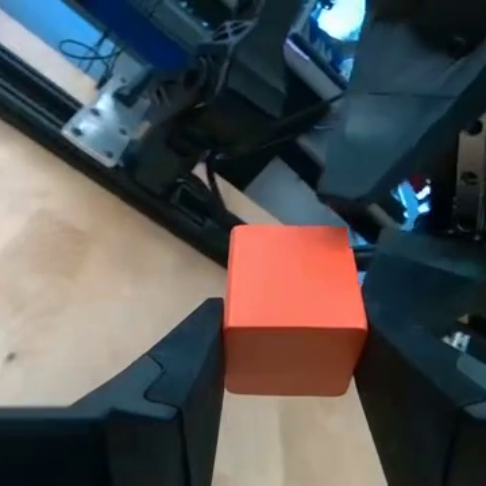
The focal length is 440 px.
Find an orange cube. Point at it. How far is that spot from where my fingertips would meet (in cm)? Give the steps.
Where the fingertips would meet: at (283, 324), depth: about 11.0 cm
Orange cube: at (294, 308), depth: about 9.2 cm
Forward = object depth - fingertip depth = 9.2 - 11.0 = -1.8 cm
Right of the fingertips: about 0.1 cm
Down from the fingertips: about -0.6 cm
Distance = sqrt(forward^2 + right^2 + down^2) = sqrt((-1.8)^2 + 0.1^2 + (-0.6)^2) = 1.9 cm
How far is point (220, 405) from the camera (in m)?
0.096
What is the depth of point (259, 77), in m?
0.335
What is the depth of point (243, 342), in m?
0.092
